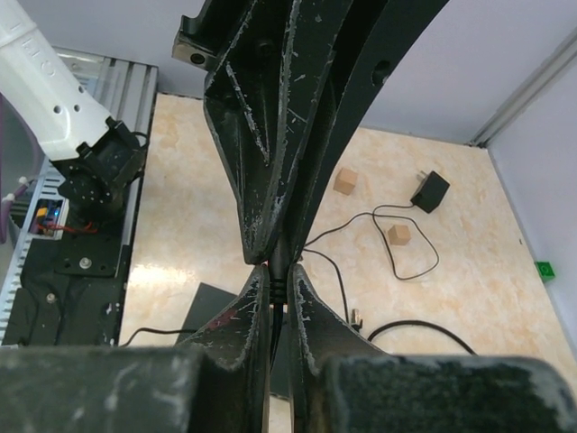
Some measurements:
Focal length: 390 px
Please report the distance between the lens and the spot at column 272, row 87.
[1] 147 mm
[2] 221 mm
1
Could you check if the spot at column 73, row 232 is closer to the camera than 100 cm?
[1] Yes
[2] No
1
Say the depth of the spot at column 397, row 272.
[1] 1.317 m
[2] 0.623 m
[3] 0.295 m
2
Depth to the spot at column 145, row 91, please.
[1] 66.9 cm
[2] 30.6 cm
1
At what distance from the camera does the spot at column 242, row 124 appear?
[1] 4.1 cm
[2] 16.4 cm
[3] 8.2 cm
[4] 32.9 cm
2
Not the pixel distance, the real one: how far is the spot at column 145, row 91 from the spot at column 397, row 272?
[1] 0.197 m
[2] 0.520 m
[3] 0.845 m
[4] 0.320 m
2
